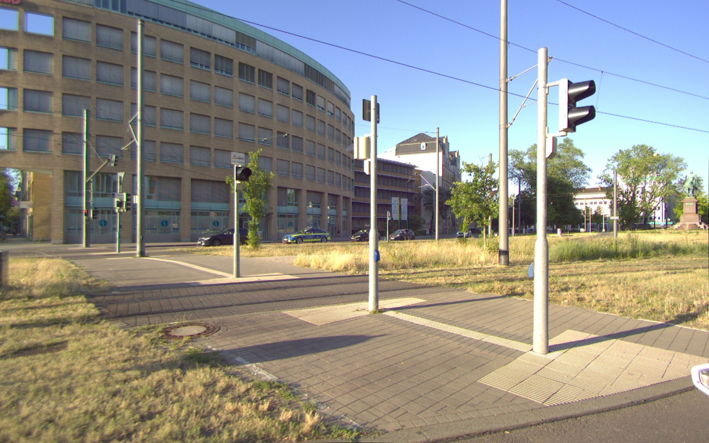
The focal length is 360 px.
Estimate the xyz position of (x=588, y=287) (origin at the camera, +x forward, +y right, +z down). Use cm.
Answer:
(880, 560, 146)

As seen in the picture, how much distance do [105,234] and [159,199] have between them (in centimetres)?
597

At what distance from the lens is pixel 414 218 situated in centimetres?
7207

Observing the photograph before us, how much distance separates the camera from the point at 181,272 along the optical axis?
10.4 m

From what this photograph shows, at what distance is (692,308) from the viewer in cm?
645

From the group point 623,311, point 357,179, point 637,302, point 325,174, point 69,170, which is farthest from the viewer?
point 357,179

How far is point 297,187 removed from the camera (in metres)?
52.0

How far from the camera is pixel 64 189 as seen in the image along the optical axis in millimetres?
35082

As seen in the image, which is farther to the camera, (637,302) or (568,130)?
(637,302)

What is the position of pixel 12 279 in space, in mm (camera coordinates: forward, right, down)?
(8130, -7700, 1187)

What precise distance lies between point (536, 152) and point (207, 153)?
42.5 meters

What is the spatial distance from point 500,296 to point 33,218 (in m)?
52.9

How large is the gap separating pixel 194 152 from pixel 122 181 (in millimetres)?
7656

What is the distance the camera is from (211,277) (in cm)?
949

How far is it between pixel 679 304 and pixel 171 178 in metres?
42.6

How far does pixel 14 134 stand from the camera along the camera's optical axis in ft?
109

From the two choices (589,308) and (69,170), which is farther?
(69,170)

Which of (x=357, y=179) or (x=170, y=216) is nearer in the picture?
(x=170, y=216)

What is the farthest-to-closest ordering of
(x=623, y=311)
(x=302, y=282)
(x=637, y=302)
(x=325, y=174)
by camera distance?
1. (x=325, y=174)
2. (x=302, y=282)
3. (x=637, y=302)
4. (x=623, y=311)

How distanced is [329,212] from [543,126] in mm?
55191

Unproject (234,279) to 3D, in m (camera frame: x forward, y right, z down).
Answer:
(9.55, -3.22, 1.40)

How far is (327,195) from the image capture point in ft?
193

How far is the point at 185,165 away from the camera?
3989 cm
